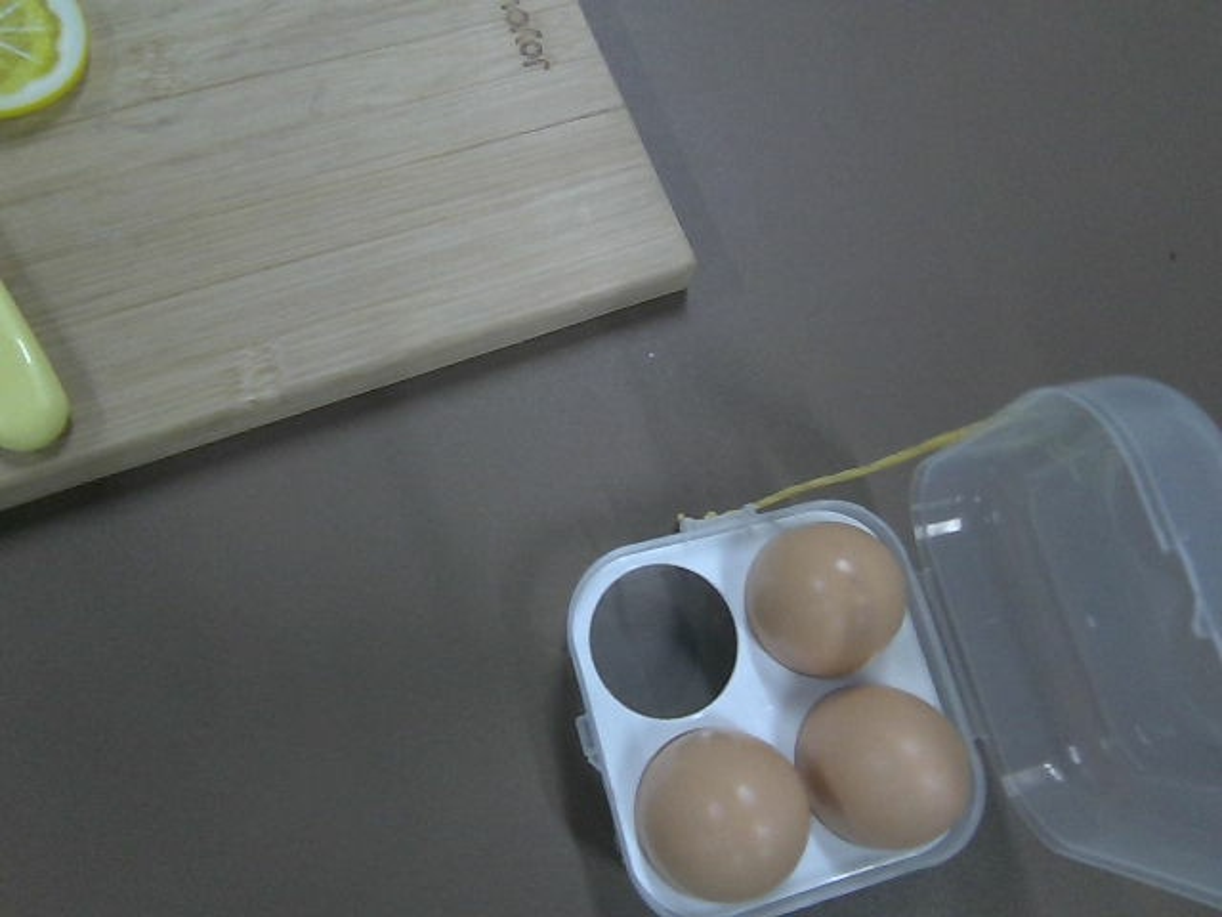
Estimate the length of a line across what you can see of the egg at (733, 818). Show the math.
Actual span: about 4.3 cm
Endpoints: (636, 794), (806, 837)
Span in pixels = sqrt((806 - 636)^2 + (837 - 794)^2) = 175 px
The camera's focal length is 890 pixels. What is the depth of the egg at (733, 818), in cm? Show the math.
Depth = focal length * actual span / span in pixels = 890 * 4.3 / 175 = 21.9 cm
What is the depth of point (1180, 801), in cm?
20.2
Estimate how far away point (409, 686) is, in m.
0.265
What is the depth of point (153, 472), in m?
0.271
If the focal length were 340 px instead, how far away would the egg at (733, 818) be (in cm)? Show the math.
Depth = focal length * actual span / span in pixels = 340 * 4.3 / 175 = 8.4 cm
